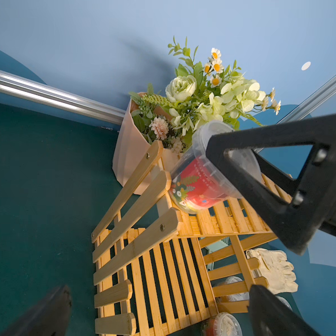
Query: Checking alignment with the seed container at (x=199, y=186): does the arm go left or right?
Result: right
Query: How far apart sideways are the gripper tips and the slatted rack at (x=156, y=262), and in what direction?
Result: 0.6 cm left
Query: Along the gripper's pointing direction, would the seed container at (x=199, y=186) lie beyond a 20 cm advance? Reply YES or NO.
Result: NO
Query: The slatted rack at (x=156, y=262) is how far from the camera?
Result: 42.8 cm
